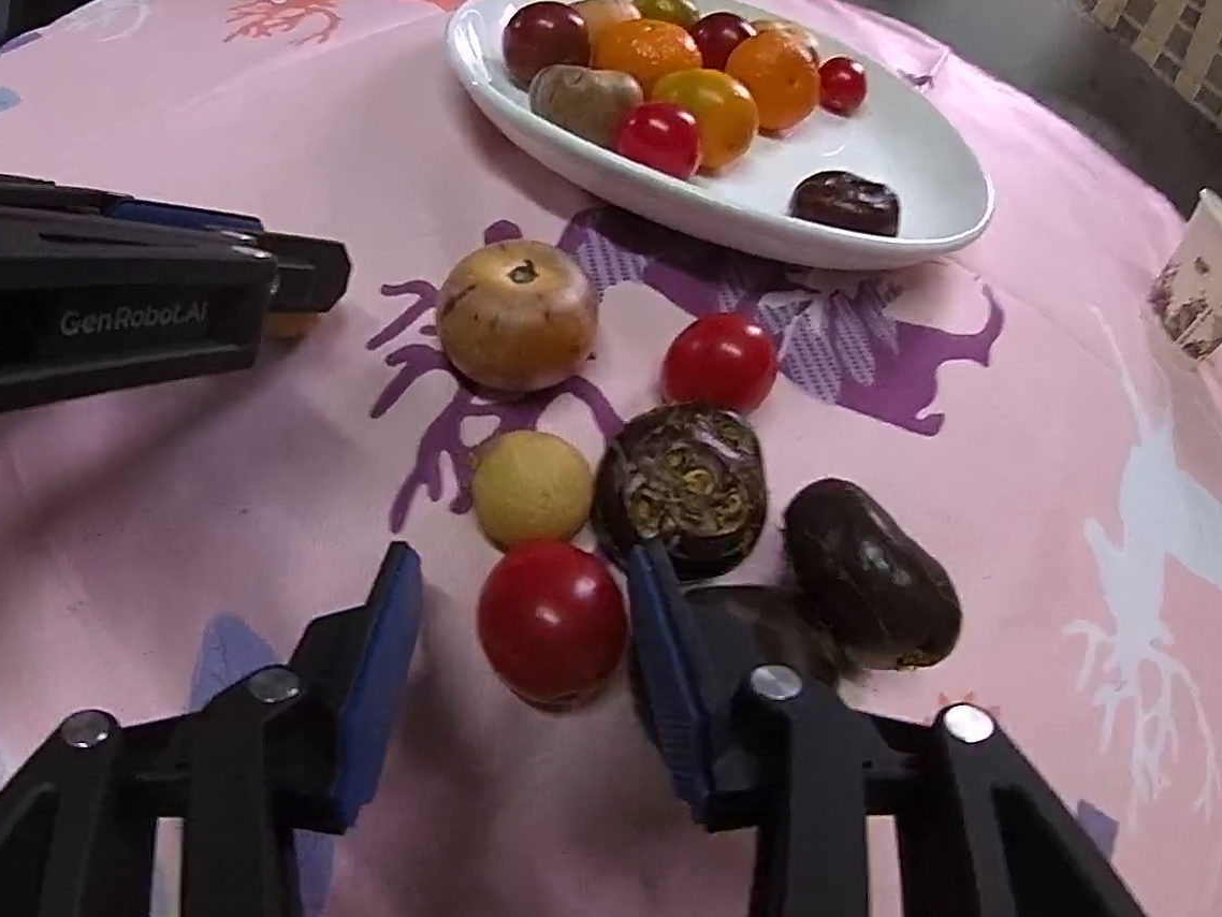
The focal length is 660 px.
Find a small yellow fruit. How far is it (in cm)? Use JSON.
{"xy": [533, 483], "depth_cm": 13.4}
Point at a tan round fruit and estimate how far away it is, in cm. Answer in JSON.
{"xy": [514, 318], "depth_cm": 15.3}
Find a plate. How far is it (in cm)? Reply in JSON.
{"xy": [897, 139], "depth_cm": 28.7}
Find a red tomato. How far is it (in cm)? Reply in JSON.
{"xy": [550, 609], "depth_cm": 11.6}
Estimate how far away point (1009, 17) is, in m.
0.645
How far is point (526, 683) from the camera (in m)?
0.115
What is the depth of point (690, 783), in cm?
6.9
